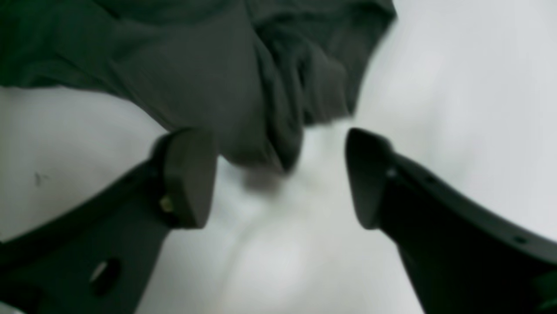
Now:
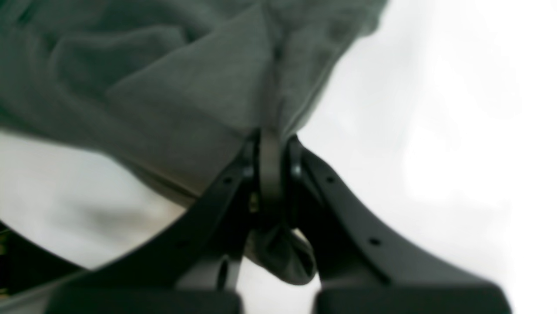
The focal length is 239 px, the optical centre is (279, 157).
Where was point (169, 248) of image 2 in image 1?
on the gripper
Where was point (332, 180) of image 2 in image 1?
on the gripper
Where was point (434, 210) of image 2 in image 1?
out of view
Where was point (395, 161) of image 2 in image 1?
out of view
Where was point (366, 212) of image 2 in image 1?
on the gripper
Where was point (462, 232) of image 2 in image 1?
out of view
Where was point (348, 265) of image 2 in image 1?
on the gripper
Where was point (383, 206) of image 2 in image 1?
out of view
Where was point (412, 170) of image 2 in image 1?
out of view
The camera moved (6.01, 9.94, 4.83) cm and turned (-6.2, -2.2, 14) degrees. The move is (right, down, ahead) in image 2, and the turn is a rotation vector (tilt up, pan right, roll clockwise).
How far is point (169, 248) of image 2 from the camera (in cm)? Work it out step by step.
Match in image 1: it moves with the camera, so can't triangulate
Depth by eye ≈ 5.6 cm
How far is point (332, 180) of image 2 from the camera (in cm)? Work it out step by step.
Match in image 1: it moves with the camera, so can't triangulate
Depth by eye ≈ 8.7 cm
